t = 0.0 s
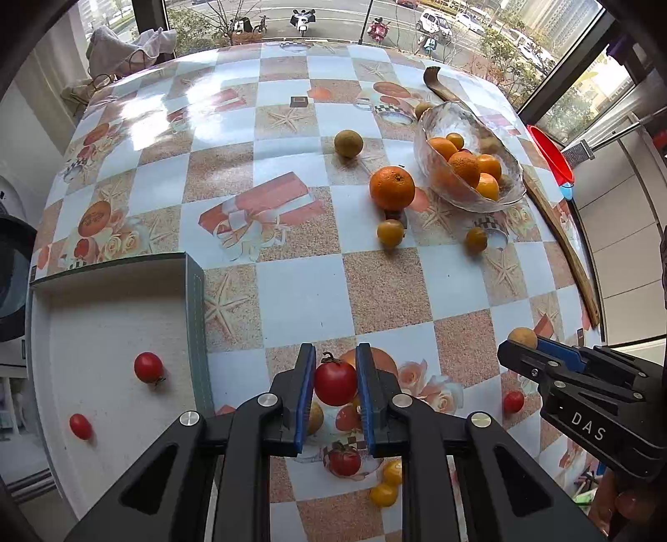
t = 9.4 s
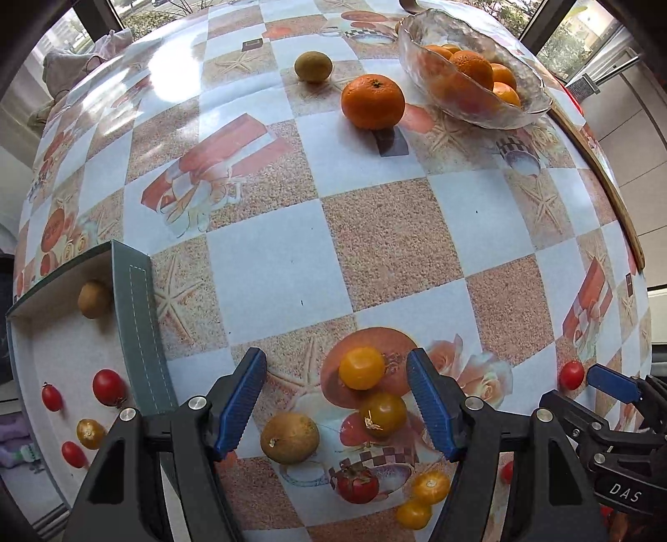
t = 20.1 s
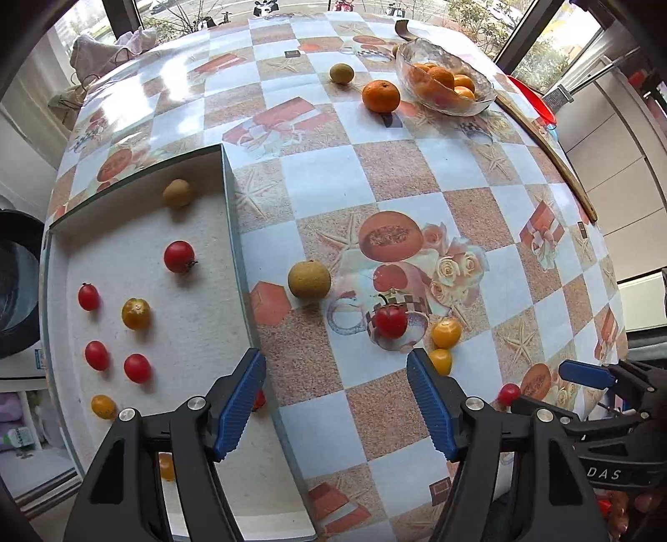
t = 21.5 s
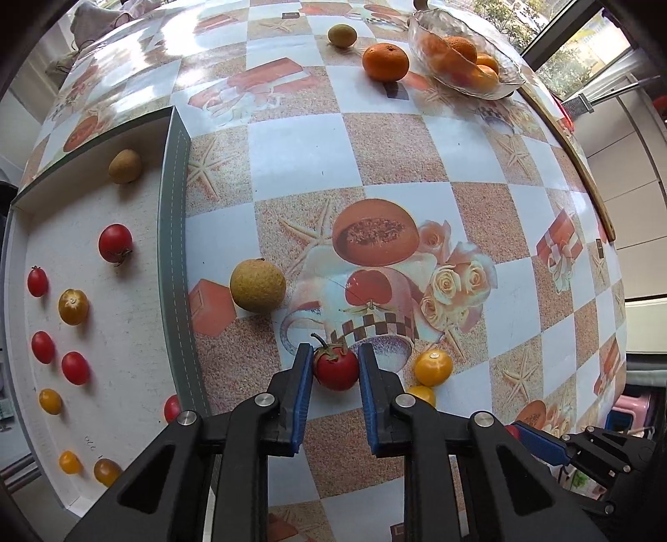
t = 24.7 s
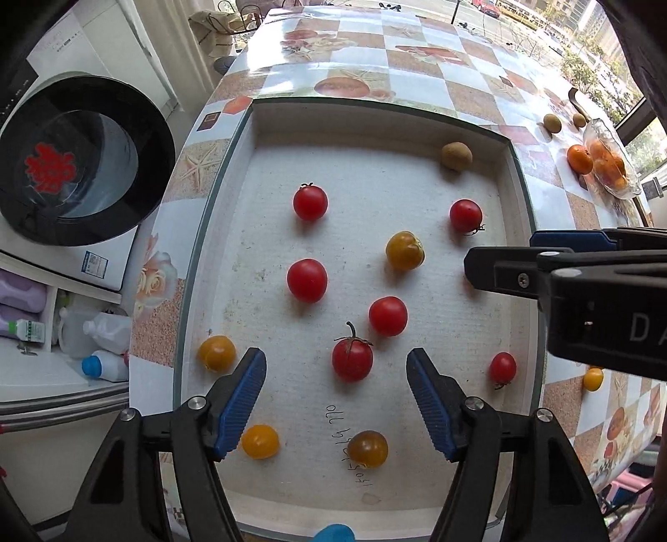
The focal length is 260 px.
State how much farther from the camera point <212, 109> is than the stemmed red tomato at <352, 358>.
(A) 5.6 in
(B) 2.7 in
B
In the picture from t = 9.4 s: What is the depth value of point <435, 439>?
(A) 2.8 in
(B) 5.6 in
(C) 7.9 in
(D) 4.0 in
A
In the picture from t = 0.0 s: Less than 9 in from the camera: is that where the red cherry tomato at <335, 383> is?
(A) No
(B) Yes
B
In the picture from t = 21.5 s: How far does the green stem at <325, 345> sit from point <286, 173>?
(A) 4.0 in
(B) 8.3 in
A
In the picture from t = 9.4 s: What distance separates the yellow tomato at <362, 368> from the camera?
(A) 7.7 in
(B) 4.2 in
B
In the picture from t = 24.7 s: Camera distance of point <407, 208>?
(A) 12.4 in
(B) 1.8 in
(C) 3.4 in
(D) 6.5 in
D
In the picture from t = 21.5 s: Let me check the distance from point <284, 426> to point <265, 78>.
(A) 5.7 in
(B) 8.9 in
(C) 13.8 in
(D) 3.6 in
B
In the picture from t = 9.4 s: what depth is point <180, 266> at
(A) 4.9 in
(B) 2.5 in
A
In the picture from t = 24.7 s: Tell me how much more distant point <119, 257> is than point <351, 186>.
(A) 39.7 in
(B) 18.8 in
B
